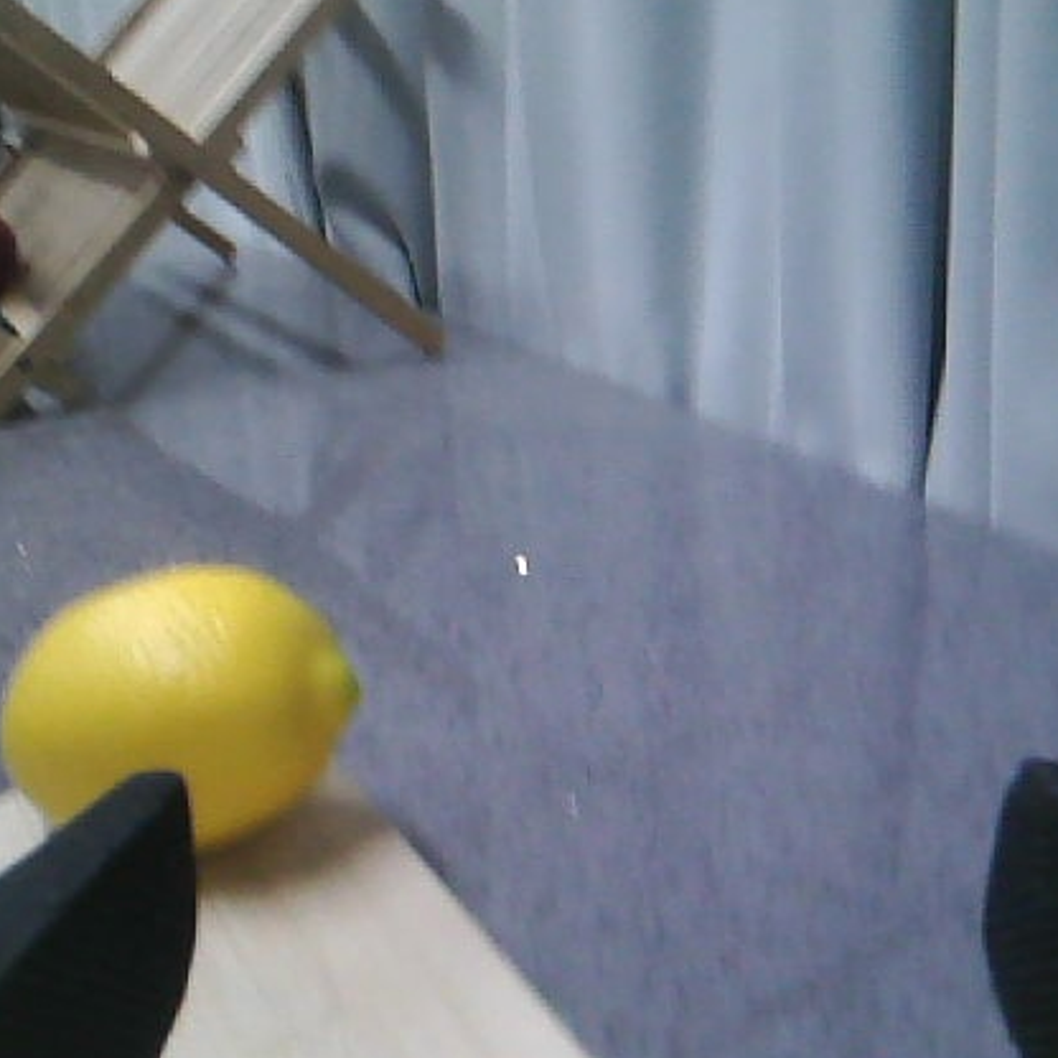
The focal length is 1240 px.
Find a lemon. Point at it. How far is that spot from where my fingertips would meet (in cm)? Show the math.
Where the fingertips would meet: pixel (619, 852), depth ≈ 11.7 cm
Lemon: pixel (209, 675), depth ≈ 28.3 cm
Ahead = object depth - fingertip depth = 28.3 - 11.7 = 16.6 cm
Right of the fingertips ≈ -9.2 cm
Down from the fingertips ≈ 0.5 cm
Distance = sqrt(ahead^2 + right^2 + down^2) = sqrt(16.6^2 + (-9.2)^2 + 0.5^2) = 19.0 cm
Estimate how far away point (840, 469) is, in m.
0.63
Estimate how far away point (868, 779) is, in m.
0.37
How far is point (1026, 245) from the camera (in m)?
0.50
